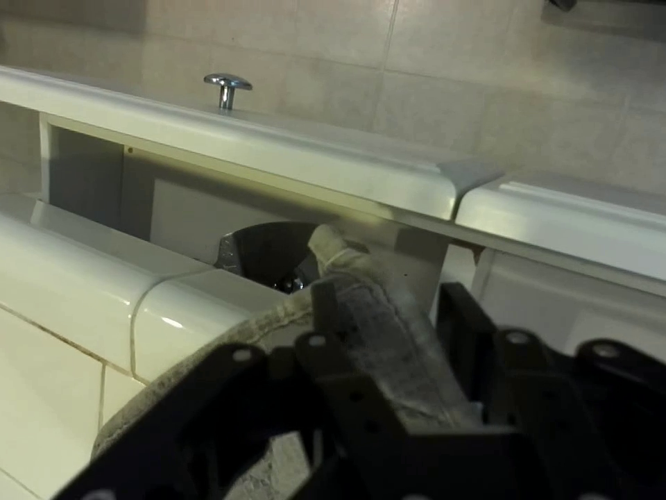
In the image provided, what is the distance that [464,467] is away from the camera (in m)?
0.087

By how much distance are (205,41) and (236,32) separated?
4.37 inches

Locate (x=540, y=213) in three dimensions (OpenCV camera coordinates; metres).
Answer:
(0.077, -0.014, 0.196)

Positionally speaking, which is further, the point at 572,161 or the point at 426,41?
the point at 426,41

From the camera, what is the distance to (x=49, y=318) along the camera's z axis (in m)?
0.239

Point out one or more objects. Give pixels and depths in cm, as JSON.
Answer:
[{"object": "cloth", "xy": [384, 332], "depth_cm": 15.7}]

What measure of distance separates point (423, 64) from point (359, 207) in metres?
0.893

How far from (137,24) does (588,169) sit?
4.137 feet

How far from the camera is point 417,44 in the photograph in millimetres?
1079

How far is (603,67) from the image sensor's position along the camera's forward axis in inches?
36.66

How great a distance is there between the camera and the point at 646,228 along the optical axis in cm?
18.6

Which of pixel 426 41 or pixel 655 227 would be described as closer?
pixel 655 227

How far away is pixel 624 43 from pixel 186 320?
0.977 metres

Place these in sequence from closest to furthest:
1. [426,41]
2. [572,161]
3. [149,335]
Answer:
[149,335] → [572,161] → [426,41]

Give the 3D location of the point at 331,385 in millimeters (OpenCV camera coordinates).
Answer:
(0, 27, 101)

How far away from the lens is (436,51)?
106.3 cm

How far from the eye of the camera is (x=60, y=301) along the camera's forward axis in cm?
23.3

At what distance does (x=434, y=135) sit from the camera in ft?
3.579
